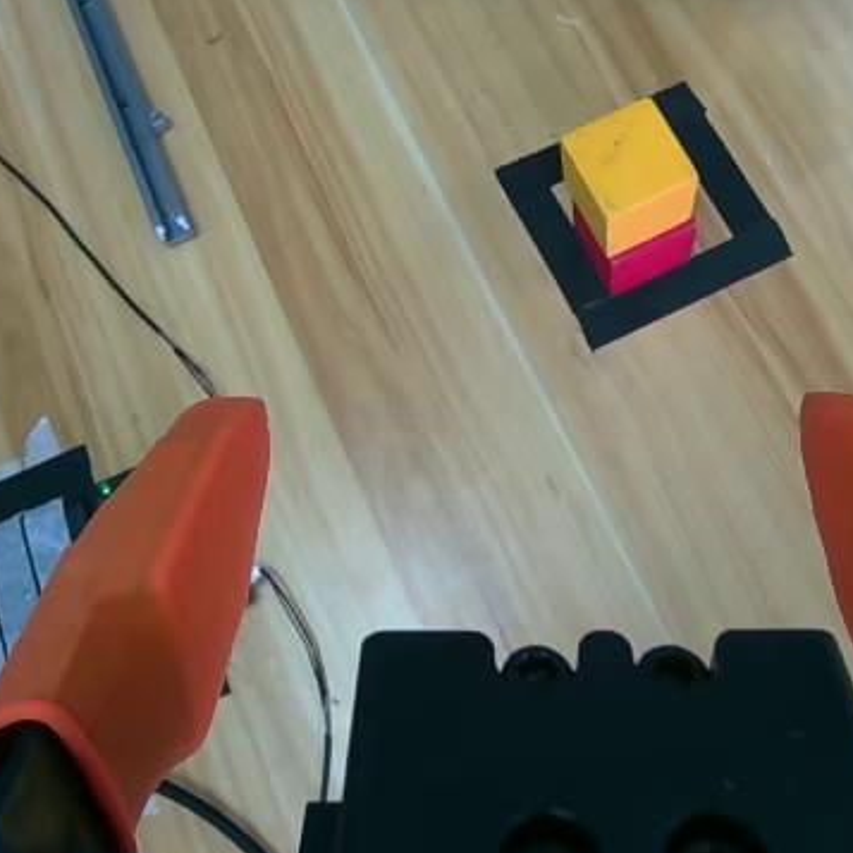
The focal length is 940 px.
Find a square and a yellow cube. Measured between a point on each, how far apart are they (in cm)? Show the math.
Square: pixel (756, 247), depth ≈ 42.8 cm
Yellow cube: pixel (629, 175), depth ≈ 35.8 cm
Offset across the image ≈ 7.0 cm
Depth offset = 42.8 - 35.8 = 7.0 cm
Distance = sqrt(offset across the image^2 + depth offset^2) = sqrt(7.0^2 + 7.0^2) = 9.9 cm
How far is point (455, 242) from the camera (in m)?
0.442
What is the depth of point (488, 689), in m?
0.077
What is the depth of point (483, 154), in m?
0.453
